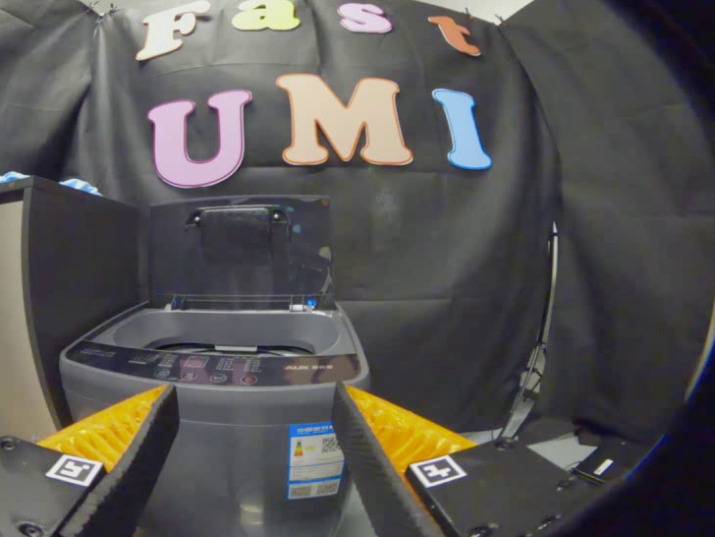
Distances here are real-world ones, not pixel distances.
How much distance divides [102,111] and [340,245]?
2.695 ft

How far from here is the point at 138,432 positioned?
80mm

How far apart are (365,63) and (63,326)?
3.178 feet

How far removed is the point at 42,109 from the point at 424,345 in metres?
1.265

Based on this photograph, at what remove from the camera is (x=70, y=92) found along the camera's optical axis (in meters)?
0.506

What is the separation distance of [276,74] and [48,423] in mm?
982

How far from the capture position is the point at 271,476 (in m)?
0.298

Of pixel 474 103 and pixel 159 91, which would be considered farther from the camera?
pixel 474 103

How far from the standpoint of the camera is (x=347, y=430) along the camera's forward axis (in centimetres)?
12.4

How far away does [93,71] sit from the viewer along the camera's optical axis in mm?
563

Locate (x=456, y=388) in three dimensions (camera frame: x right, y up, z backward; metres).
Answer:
(0.315, -0.397, -0.870)

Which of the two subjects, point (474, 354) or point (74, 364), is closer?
point (74, 364)

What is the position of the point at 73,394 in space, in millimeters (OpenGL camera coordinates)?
(-326, -186, -246)

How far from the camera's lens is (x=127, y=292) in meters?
0.479

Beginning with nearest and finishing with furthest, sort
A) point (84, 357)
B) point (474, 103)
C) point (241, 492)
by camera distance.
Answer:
point (84, 357)
point (241, 492)
point (474, 103)

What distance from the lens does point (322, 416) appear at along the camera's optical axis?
306mm

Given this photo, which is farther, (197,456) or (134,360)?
(134,360)

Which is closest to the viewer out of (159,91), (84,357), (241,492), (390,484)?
(390,484)

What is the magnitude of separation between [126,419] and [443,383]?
89.6 cm

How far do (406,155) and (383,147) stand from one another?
6.3 centimetres

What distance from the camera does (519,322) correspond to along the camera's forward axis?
882 mm

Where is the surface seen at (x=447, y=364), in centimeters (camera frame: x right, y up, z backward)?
(26.6, -29.9, -84.8)

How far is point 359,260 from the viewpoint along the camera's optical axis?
78.1cm
